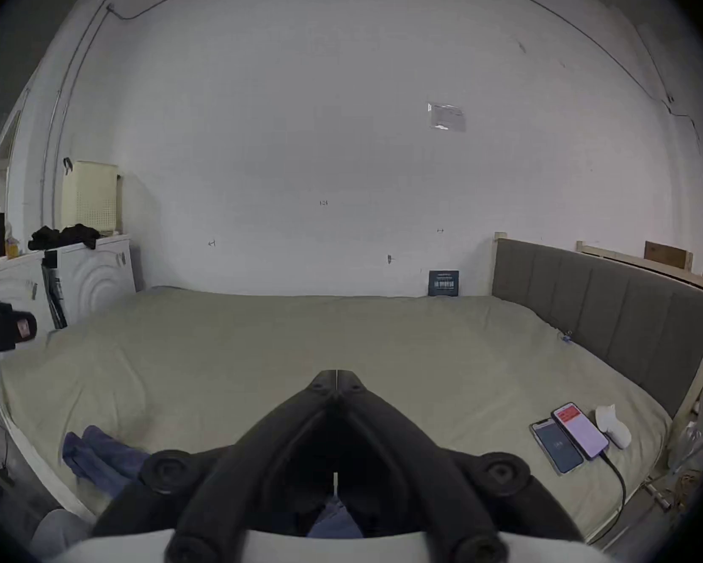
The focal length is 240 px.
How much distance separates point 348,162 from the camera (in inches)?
42.97

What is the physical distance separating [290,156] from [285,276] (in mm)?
623

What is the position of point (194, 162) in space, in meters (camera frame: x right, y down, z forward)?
(-0.887, -0.665, 1.057)

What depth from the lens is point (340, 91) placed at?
0.990 m

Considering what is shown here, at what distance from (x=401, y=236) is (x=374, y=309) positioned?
0.423 meters

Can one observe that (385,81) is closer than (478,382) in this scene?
No

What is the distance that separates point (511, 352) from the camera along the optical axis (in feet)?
1.938

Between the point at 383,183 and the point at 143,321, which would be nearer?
the point at 143,321

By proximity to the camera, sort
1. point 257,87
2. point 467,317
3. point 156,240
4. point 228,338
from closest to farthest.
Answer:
point 228,338, point 467,317, point 257,87, point 156,240

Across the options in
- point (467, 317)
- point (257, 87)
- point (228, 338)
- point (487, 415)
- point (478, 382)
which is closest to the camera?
point (487, 415)

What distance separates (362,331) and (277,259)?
2.135 ft

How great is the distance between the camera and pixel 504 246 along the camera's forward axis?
104.1 cm

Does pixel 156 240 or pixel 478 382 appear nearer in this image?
pixel 478 382

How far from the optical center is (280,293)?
124.5 centimetres

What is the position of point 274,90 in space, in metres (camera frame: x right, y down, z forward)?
(-0.402, -1.022, 0.974)

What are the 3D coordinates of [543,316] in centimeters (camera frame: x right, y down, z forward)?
(73.6, 14.4, 72.8)

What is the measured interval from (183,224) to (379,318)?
3.934 ft

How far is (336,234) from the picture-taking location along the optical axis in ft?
3.861

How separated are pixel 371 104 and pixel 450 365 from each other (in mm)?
1215

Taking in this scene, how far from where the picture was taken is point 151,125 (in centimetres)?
96.5

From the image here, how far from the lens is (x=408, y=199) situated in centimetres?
114.2

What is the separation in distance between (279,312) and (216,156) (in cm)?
92.8

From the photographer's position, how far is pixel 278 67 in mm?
935
